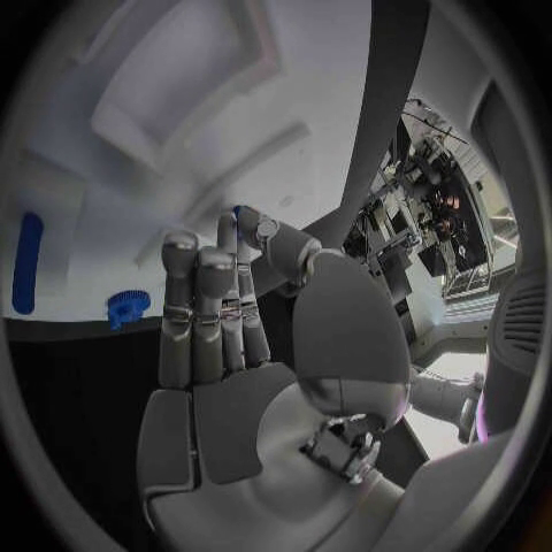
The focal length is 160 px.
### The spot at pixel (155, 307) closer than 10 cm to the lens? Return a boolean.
false

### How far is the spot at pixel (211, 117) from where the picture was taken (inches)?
~2.4 in

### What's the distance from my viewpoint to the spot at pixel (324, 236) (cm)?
~35.3 cm

